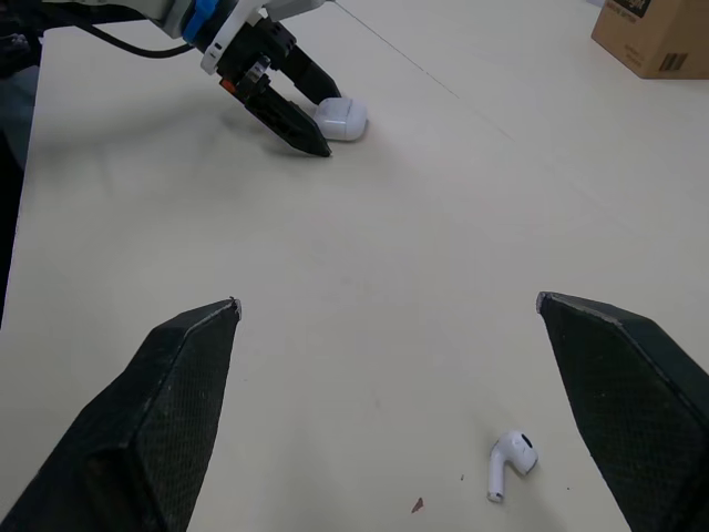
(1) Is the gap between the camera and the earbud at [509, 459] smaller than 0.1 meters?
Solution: no
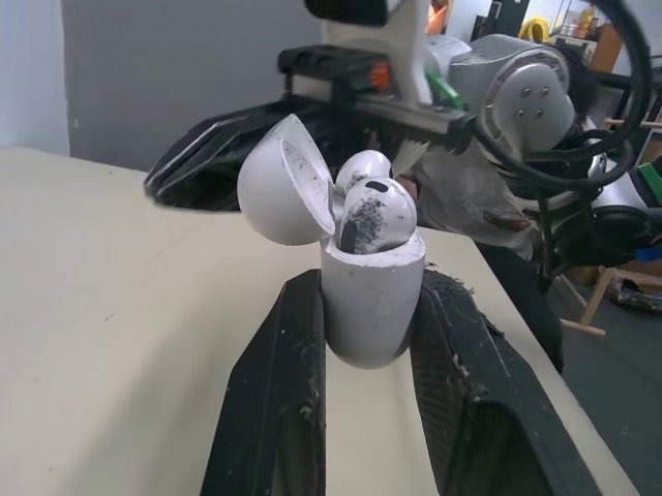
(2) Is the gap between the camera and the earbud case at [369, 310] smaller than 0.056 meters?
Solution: no
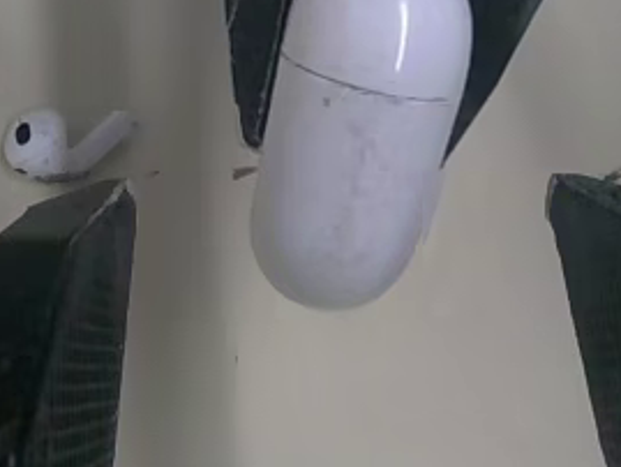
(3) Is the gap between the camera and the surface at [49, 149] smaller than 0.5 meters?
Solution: yes
